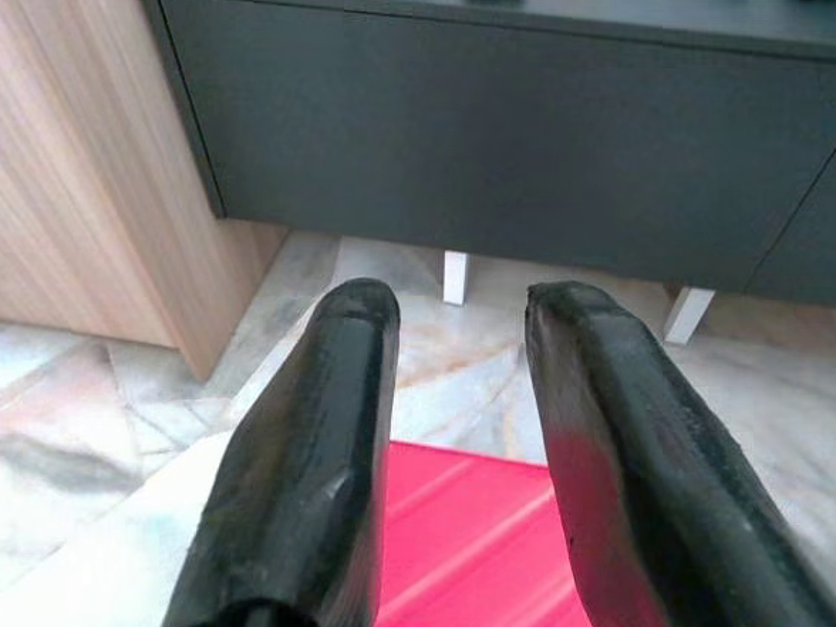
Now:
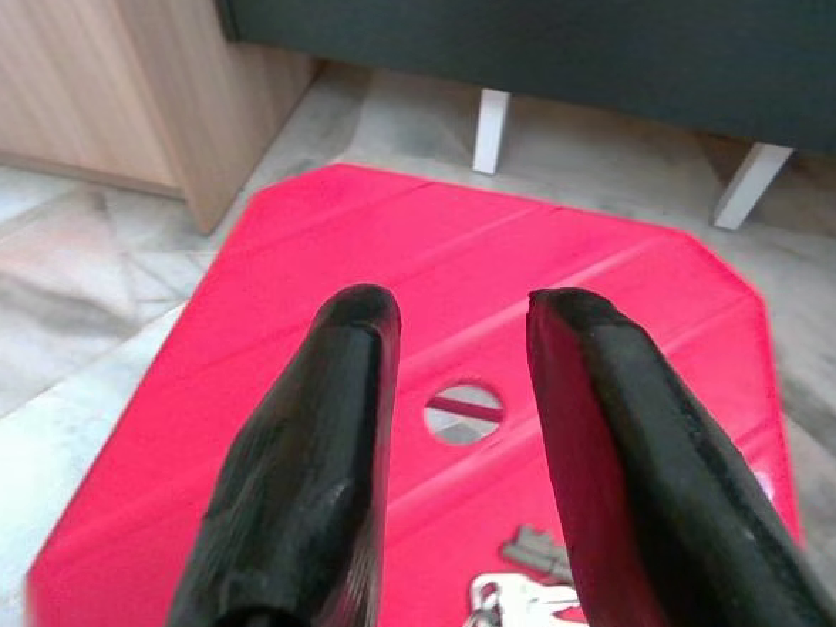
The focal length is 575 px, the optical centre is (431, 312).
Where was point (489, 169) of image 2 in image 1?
[458, 301]
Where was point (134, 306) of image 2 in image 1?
[137, 459]
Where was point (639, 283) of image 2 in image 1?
[545, 531]
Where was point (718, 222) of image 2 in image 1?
[668, 338]
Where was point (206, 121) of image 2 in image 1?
[200, 287]
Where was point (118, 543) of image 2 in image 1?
out of view
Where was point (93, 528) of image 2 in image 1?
out of view
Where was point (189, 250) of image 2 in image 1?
[187, 399]
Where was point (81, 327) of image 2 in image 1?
[89, 483]
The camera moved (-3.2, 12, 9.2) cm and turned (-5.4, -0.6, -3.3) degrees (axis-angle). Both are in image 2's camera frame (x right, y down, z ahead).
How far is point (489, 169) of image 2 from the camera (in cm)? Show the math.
Match in image 1: (458, 301)
Lens distortion: small
With the camera's turn undone = (458, 301) rotated by (5.4, 0.6, 3.3) degrees = (466, 248)
Parallax in y = 248 − 169 = 79 px
Pixels from centre = 248 − 312 = -64 px
Depth = (focal length × move down − pixels from centre × move ahead) / parallax = (575 × 12 − (-64) × 9.2) / 79 = (6900 − (-588.8)) / 79 = 7488.8 / 79 = 94.8 cm
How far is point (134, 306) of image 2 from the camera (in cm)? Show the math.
Match in image 1: (137, 459)
Lens distortion: small
With the camera's turn undone = (137, 459) rotated by (5.4, 0.6, 3.3) degrees = (143, 385)
Parallax in y = 385 − 306 = 79 px
Pixels from centre = 385 − 312 = 73 px
Depth = (focal length × move down − pixels from centre × move ahead) / parallax = (575 × 12 − 73 × 9.2) / 79 = (6900 − 671.6) / 79 = 6228.4 / 79 = 78.8 cm
